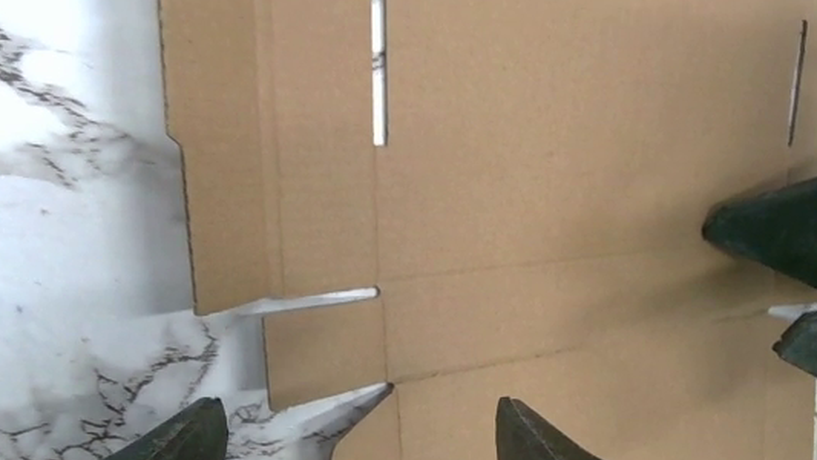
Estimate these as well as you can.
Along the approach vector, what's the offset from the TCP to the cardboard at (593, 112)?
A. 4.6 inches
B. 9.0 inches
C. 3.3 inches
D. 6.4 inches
A.
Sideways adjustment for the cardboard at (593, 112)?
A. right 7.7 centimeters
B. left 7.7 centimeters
A.
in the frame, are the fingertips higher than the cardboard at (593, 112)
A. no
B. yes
A.
